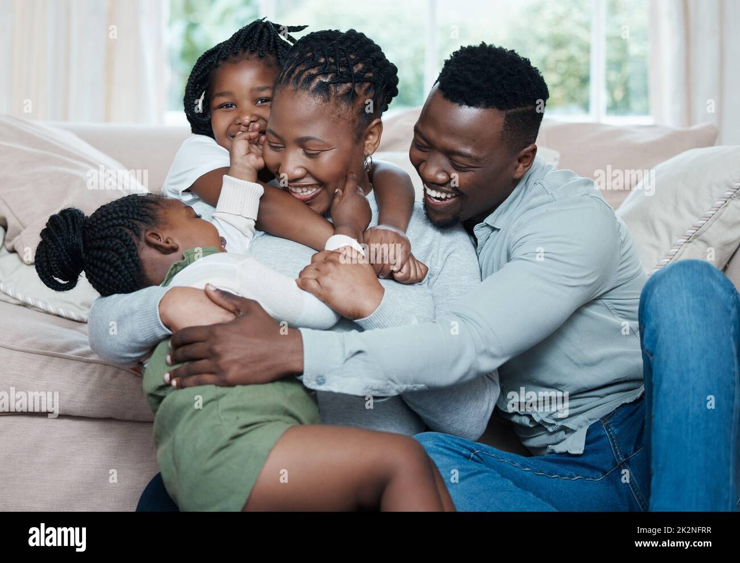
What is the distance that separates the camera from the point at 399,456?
94cm

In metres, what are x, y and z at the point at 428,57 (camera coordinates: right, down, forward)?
(0.34, -1.32, 4.17)

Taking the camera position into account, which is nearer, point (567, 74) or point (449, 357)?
point (449, 357)

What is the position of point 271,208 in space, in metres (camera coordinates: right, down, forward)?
(-0.18, -0.14, 1.32)

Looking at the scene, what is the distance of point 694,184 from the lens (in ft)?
5.64

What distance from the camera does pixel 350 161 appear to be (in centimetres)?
137

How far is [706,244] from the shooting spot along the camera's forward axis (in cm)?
167

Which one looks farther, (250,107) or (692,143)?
(692,143)

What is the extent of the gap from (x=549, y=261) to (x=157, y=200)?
691 mm

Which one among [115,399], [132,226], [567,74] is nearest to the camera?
[132,226]

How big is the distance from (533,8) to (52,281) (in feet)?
11.9

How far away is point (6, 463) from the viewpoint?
141 centimetres

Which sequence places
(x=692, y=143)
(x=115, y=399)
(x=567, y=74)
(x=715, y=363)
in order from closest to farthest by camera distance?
(x=715, y=363) < (x=115, y=399) < (x=692, y=143) < (x=567, y=74)

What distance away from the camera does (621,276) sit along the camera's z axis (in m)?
1.36

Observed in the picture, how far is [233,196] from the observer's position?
1.32m

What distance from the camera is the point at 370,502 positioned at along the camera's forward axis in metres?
0.95

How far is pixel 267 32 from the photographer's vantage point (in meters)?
1.52

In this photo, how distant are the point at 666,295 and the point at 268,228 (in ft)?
2.31

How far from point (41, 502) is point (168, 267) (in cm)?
58

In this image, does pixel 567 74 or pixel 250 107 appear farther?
pixel 567 74

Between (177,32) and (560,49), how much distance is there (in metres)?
2.28

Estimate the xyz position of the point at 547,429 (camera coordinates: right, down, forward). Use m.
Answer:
(0.33, 0.28, 1.33)

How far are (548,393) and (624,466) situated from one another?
18cm
